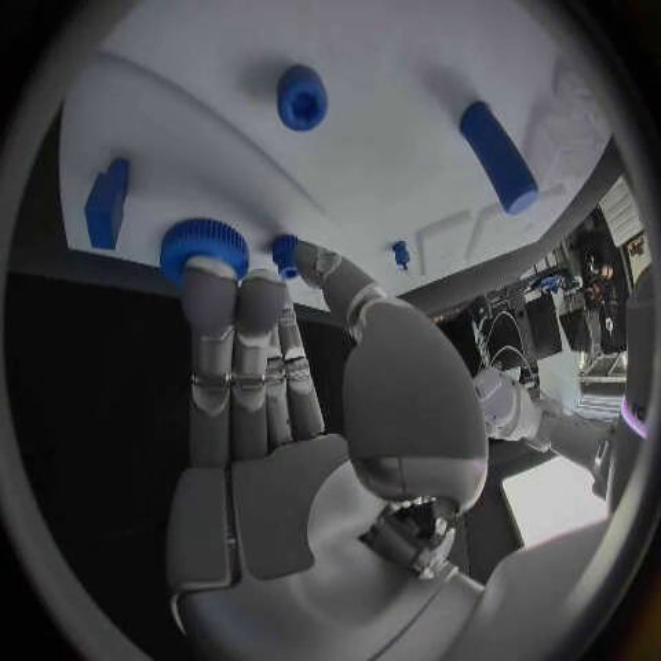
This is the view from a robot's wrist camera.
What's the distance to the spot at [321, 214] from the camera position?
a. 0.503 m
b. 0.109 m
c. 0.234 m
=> b
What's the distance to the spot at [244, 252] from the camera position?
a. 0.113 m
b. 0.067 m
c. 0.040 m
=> a
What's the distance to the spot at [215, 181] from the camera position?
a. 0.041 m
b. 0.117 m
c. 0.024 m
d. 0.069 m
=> d
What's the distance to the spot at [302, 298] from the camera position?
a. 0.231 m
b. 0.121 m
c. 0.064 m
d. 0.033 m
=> a
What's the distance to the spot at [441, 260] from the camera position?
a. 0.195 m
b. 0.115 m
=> a
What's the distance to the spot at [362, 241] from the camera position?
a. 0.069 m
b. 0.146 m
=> b
